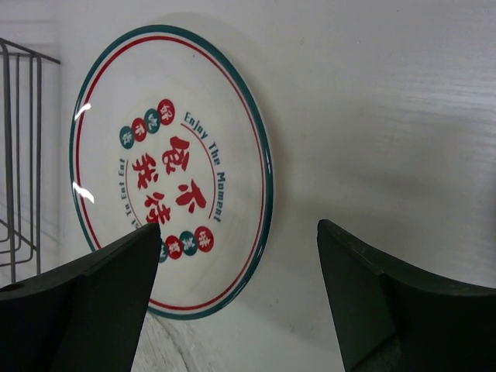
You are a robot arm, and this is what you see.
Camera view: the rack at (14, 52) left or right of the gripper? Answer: left
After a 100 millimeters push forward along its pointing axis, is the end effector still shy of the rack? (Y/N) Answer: Y
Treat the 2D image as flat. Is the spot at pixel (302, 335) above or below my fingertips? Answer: below
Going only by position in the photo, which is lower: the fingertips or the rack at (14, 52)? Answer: the fingertips
